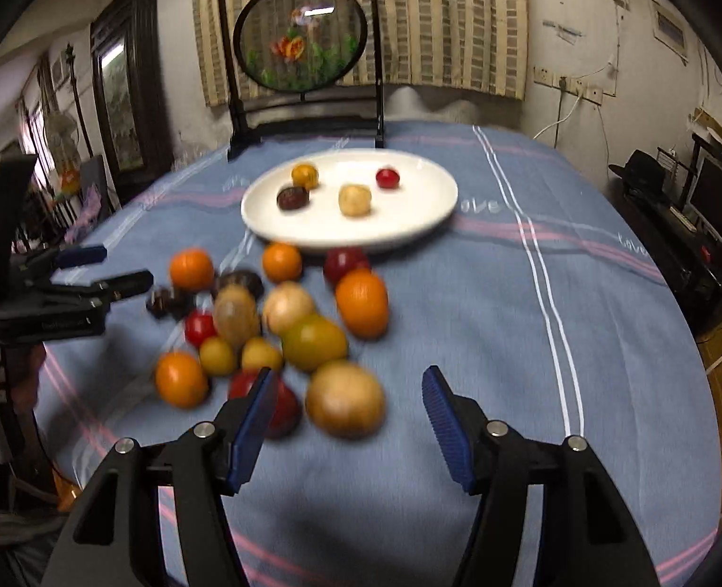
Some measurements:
Check whether the round goldfish screen at (x=303, y=51) lies at a greater depth than the big tan fruit at (x=346, y=399).
Answer: Yes
Need depth of the spot at pixel (x=455, y=453) from the camera. Answer in centimetres. Just the number.
Answer: 7.3
What depth does the camera see the spot at pixel (x=321, y=128) at in centimetres? Just the number.
Answer: 57.5
